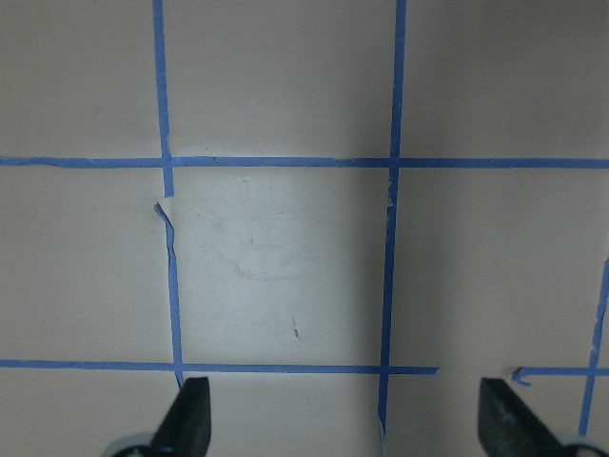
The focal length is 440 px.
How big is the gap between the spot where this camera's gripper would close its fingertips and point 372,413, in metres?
0.408

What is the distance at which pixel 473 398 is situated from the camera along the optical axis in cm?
52.2

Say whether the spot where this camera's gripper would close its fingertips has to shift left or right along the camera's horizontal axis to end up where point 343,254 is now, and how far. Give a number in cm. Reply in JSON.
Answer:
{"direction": "right", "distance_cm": 2.8}

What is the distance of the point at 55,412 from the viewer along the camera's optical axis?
0.536 m

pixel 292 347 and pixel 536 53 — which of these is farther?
pixel 292 347

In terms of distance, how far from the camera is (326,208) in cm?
47.8

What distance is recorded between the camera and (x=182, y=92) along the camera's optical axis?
0.456m

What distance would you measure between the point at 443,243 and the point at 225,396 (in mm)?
311

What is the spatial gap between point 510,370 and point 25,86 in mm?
619

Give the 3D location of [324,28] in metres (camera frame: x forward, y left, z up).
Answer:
(0.440, -0.018, 0.202)

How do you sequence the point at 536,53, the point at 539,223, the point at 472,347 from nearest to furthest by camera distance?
the point at 536,53 → the point at 539,223 → the point at 472,347

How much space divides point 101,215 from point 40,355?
0.626 feet

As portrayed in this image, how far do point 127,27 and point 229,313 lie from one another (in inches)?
12.60

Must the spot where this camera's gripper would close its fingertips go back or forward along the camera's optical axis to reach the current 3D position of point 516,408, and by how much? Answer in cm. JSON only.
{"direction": "back", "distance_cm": 3.8}

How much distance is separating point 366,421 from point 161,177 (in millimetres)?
371

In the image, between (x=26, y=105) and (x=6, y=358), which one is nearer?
(x=26, y=105)

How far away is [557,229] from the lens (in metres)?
0.479

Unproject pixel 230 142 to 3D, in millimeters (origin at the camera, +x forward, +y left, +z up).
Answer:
(466, 81, 93)

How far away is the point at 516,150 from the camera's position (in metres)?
0.462

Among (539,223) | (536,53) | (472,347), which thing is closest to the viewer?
(536,53)

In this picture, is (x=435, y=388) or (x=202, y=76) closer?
(x=202, y=76)

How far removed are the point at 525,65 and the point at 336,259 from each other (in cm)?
27.8

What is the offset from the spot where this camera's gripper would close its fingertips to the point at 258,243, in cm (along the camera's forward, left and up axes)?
(32.7, 6.6, 4.3)

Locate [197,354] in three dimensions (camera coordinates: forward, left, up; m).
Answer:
(0.517, 0.128, -0.146)

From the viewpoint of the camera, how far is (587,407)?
1.712 feet

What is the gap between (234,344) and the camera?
0.513 meters

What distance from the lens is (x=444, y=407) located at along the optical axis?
20.68 inches
